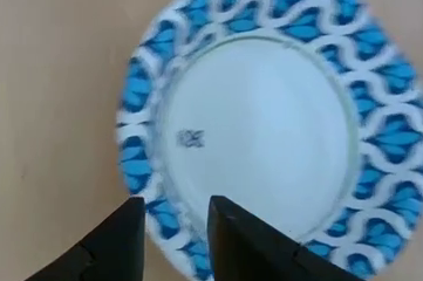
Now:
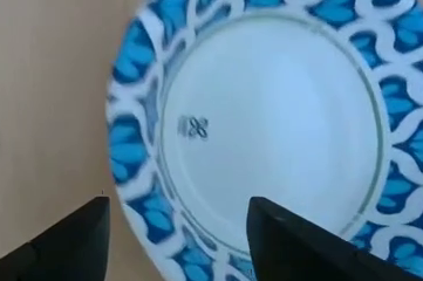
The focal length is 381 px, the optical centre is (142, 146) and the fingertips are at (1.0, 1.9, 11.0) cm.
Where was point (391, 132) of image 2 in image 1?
[360, 129]
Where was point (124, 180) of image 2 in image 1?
[137, 190]
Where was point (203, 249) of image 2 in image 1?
[205, 242]
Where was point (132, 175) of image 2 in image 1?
[143, 185]
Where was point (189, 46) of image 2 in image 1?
[181, 70]
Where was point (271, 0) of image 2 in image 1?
[247, 26]
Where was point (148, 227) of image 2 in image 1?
[160, 227]
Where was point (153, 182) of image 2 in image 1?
[160, 190]
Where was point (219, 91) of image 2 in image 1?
[210, 106]
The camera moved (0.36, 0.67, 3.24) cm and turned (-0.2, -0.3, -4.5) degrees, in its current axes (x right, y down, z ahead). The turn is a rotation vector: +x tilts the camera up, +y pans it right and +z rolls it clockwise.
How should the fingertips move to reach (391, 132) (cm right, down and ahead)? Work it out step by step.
Same point in image 1: (360, 129)
Lens distortion: small
Without the rotation = (360, 129) rotated by (0.2, 0.3, 4.5) degrees = (363, 145)
Disparity in x = 363 - 391 = -28 px
Pixels from centre = 363 - 142 = 221 px
Depth = (focal length * move right - pixels from centre * move ahead) / disparity = (381 * 0.36 - 221 * 3.24) / (-28) = (137.16 - 716.04) / (-28) = -578.88 / (-28) = 20.7 cm
Right of the camera: about 13.7 cm
Down from the camera: about -0.8 cm
From the fingertips = (right, down, depth) - fingertips = (13.7, -0.8, 20.7) - (1.0, 1.9, 11.0) = (12.7, -2.7, 9.7) cm
Between the fingers? no
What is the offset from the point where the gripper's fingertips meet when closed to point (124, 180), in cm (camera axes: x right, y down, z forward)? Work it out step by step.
Same point in image 1: (137, 190)
Lens distortion: small, but there's too little parallax to triangulate reliably
Depth by eye: about 14.4 cm
Right of the camera = (x - centre x) * depth / focal length = (124 - 142) * 14.4 / 381 = -0.7 cm
Down from the camera = (y - centre y) * depth / focal length = (180 - 146) * 14.4 / 381 = 1.3 cm
From the fingertips = (right, down, depth) - fingertips = (-0.7, 1.3, 14.4) - (1.0, 1.9, 11.0) = (-1.7, -0.6, 3.4) cm
Between the fingers? no
